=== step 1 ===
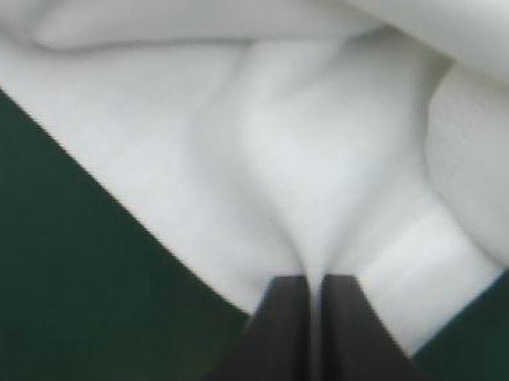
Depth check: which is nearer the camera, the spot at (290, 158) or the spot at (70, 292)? the spot at (290, 158)
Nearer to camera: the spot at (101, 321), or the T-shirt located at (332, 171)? the T-shirt located at (332, 171)
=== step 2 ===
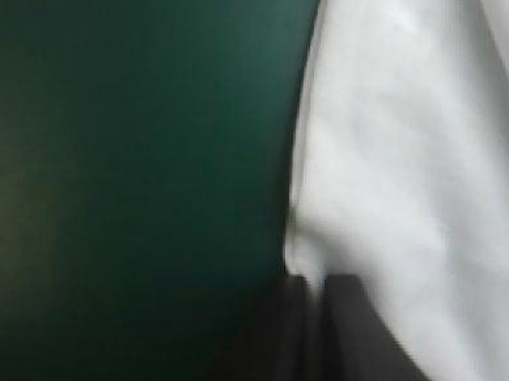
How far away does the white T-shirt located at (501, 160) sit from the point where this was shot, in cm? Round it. 12 cm
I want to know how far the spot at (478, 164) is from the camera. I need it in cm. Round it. 12 cm
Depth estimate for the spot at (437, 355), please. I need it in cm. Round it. 12 cm
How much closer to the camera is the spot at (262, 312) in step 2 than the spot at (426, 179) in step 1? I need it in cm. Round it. 4 cm
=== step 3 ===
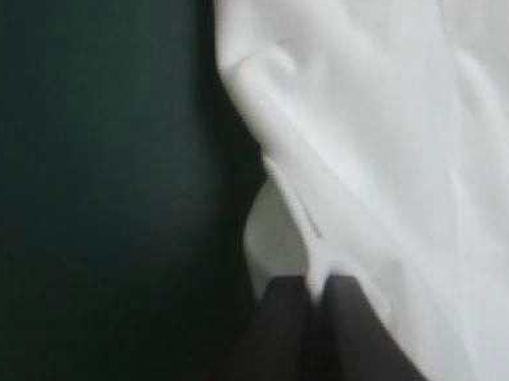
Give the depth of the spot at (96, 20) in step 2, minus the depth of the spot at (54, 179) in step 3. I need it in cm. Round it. -8 cm
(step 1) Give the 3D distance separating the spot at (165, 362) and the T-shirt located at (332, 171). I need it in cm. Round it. 6 cm
